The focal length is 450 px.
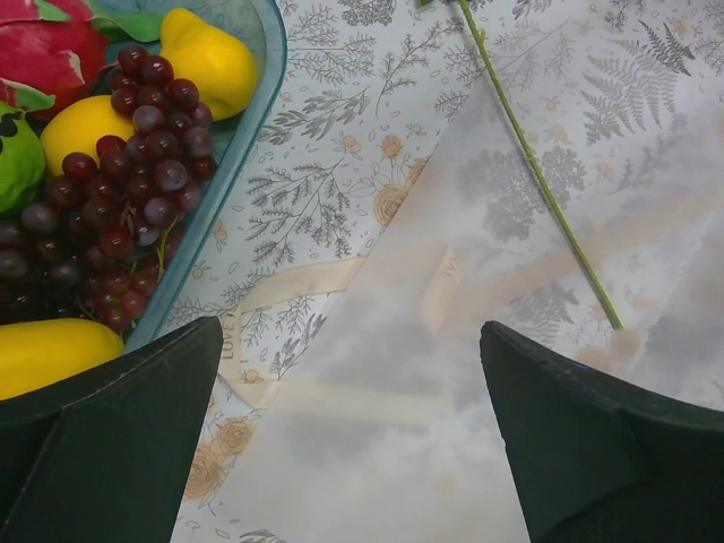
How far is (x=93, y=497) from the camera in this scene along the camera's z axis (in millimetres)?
78

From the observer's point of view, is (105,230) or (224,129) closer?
(105,230)

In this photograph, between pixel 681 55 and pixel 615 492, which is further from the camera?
pixel 681 55

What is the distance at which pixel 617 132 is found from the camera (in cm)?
43.1

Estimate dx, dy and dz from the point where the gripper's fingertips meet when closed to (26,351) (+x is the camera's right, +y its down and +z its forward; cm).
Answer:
(-19.3, 2.7, 11.2)

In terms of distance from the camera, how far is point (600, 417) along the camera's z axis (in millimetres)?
78

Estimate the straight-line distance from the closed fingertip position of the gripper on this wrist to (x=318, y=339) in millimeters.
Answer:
236

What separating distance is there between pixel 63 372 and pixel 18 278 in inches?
2.58

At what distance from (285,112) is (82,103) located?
0.16 meters

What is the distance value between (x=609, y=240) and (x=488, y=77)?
19.4 centimetres

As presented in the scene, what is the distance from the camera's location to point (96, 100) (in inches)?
12.14

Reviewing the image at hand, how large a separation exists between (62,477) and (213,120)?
12.89 inches

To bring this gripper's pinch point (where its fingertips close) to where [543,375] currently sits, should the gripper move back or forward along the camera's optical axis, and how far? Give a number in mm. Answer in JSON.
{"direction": "back", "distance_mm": 49}

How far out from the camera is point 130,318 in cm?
32.4

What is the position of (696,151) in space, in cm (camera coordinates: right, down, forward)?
(34.6, -12.6, 44.2)

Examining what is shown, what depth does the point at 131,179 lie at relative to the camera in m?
0.29

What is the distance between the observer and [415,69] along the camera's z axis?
1.337 feet

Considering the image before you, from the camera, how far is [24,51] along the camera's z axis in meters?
0.28

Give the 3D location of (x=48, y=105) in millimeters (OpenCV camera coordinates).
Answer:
(-211, -117, 303)

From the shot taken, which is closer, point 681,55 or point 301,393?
point 301,393

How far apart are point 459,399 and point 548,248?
0.16m

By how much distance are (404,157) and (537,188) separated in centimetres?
13.1

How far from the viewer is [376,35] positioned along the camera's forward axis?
1.327 feet

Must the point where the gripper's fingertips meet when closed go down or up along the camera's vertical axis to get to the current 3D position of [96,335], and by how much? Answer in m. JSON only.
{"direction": "down", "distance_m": 0.021}

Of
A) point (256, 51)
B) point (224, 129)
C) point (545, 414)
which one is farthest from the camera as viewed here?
point (224, 129)

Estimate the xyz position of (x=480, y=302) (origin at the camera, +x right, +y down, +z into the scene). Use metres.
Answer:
(0.115, 0.024, 0.401)

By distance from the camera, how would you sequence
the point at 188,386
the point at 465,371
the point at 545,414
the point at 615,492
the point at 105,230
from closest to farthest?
the point at 615,492 < the point at 545,414 < the point at 188,386 < the point at 105,230 < the point at 465,371
